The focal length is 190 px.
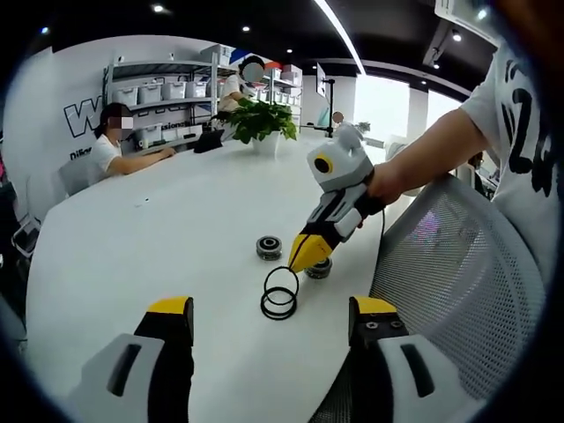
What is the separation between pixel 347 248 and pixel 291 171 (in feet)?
1.440

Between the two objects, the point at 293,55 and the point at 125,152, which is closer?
the point at 125,152

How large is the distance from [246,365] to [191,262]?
0.609 ft

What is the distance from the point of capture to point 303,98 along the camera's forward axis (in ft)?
15.086

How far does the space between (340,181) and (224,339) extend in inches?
9.51

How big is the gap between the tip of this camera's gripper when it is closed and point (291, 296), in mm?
125

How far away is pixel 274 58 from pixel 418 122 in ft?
13.163

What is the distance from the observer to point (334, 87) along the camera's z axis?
429.2cm

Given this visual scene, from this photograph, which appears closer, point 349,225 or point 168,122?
point 349,225

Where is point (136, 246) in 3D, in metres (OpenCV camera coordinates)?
(-0.288, 0.063, 0.291)

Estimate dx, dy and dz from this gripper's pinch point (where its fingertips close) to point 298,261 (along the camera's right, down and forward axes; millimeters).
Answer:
(17, -8, 83)

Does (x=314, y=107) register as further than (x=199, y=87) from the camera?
Yes

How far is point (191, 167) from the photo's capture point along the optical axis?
2.427 feet

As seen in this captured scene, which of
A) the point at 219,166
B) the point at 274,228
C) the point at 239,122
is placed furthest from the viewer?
the point at 239,122

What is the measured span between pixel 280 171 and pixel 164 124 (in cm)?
249.7

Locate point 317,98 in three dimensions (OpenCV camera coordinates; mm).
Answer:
(1077, -3273, 4427)

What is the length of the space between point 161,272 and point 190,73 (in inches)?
120.00

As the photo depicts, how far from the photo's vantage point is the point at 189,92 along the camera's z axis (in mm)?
1747

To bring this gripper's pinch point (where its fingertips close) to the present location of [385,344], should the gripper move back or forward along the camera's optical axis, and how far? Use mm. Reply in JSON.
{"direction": "back", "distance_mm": 63}

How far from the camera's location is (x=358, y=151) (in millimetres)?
212

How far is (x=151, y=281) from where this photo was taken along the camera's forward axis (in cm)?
22.7

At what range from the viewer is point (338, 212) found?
0.679 ft

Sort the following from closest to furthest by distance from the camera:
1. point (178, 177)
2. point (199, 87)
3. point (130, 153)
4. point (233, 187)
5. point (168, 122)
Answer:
point (233, 187)
point (178, 177)
point (130, 153)
point (199, 87)
point (168, 122)

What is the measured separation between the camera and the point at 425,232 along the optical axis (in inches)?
9.66

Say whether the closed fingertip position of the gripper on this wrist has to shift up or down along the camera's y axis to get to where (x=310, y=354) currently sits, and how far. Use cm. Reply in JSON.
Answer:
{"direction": "down", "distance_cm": 9.4}

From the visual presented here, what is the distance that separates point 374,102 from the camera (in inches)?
153.03

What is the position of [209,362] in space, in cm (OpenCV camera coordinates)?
(-7.5, 15.9, 14.3)
